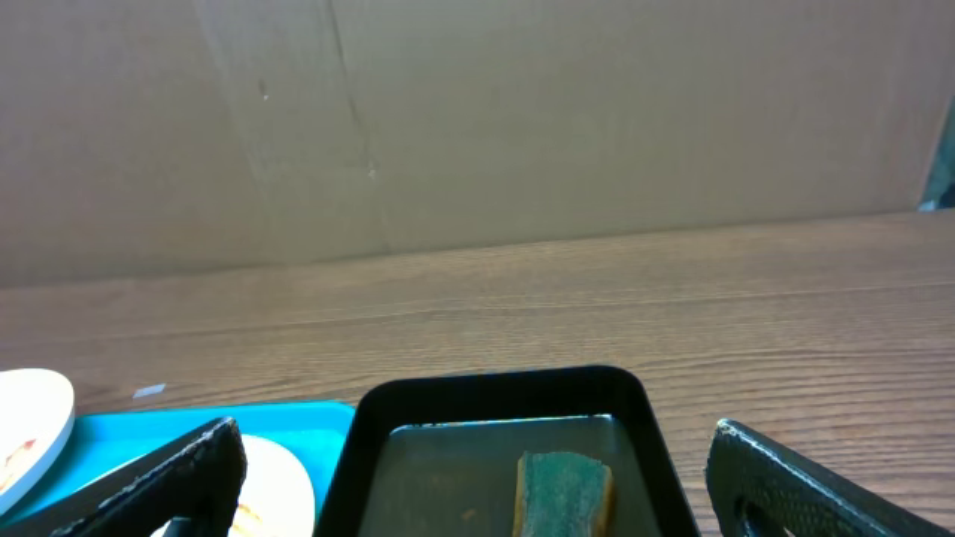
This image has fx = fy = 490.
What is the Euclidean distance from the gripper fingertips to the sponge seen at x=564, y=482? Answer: Roughly 19.3cm.
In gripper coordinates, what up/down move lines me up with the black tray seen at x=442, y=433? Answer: 17.8cm down.
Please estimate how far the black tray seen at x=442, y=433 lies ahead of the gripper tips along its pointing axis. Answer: Roughly 19.1cm.
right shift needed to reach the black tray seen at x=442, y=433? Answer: No.
